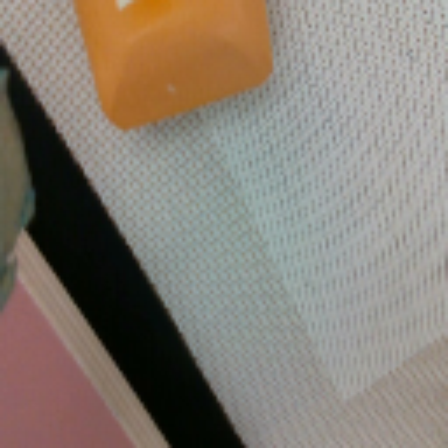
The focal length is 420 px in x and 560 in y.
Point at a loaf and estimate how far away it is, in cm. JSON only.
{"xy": [173, 54], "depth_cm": 11.5}
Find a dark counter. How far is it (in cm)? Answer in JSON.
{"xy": [106, 281], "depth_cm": 15.4}
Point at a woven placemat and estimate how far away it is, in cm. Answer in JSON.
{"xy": [334, 229], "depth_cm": 14.9}
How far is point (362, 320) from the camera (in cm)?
15.8
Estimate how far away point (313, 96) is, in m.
0.137
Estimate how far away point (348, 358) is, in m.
0.163
